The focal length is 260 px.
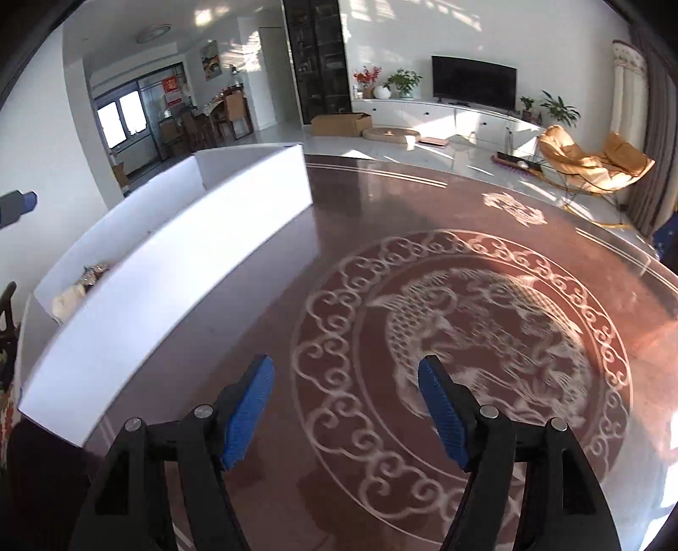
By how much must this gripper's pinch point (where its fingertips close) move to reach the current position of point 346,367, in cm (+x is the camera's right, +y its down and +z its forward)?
(0.2, 1.9, 5.7)

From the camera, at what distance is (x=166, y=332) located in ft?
0.730

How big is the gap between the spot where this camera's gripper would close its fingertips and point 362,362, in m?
0.063

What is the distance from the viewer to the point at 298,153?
29.1cm

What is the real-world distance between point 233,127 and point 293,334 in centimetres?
448.2

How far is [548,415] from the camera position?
5.21 inches

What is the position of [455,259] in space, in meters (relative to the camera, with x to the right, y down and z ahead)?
(0.117, -0.033, 0.253)

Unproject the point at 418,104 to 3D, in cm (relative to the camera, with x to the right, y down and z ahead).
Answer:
(77.8, -192.2, 210.4)

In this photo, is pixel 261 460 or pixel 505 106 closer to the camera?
pixel 261 460

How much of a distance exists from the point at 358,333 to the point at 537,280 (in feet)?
0.651

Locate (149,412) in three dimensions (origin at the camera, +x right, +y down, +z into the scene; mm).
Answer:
(-169, 105, 164)

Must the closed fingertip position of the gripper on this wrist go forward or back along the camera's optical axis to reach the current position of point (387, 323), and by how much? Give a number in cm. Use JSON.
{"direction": "forward", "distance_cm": 8.0}

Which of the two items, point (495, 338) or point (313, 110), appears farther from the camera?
point (313, 110)

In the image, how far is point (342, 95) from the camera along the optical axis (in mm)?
2481

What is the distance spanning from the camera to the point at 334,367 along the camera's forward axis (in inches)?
7.39

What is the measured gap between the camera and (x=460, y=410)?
0.243 feet

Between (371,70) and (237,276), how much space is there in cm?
315.7

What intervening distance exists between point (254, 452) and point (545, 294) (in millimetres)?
291

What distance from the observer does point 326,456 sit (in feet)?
0.469

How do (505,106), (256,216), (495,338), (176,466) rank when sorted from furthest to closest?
(505,106) → (256,216) → (495,338) → (176,466)

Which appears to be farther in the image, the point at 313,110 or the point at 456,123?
the point at 313,110

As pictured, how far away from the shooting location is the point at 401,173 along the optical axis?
0.411 meters

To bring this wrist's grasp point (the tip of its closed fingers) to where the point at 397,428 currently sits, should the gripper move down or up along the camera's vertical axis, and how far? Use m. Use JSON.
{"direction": "down", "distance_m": 0.053}

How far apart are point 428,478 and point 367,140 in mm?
2763

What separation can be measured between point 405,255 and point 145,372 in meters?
0.290

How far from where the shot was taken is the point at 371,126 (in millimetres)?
2493

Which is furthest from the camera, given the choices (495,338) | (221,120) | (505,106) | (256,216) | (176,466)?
(221,120)
